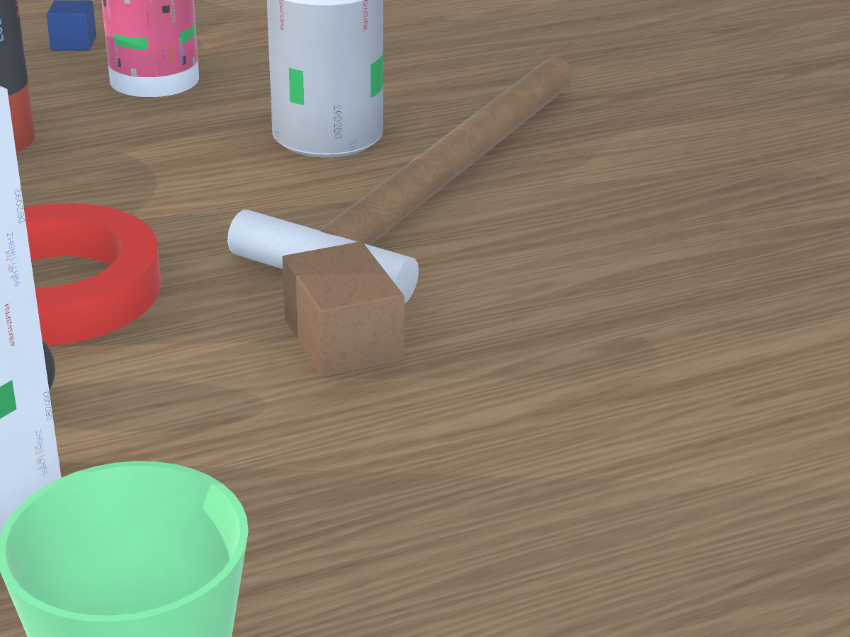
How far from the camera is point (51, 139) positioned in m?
1.005

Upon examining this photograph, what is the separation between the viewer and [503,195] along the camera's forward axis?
3.099 feet

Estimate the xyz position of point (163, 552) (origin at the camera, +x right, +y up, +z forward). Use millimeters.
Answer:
(-102, -91, 587)

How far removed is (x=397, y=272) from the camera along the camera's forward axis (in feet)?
2.671

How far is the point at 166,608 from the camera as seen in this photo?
0.508 meters

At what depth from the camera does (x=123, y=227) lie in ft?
2.791

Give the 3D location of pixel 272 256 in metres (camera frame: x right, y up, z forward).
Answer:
(-0.086, 0.035, 0.849)

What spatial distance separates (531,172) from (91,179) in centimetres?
28.0

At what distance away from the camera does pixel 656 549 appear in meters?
0.658

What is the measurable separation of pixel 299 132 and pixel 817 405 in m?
0.391

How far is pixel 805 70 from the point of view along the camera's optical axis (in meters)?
1.127

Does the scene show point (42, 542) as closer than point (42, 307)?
Yes

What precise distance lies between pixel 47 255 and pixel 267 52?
33.3cm

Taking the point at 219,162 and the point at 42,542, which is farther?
the point at 219,162

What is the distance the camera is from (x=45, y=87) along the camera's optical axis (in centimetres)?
107.8

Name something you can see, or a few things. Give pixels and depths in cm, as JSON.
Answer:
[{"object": "box", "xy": [343, 308], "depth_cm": 75.1}, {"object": "cube", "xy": [71, 25], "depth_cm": 112.6}]

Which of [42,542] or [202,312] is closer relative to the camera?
[42,542]

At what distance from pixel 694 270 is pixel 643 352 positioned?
9.6 centimetres
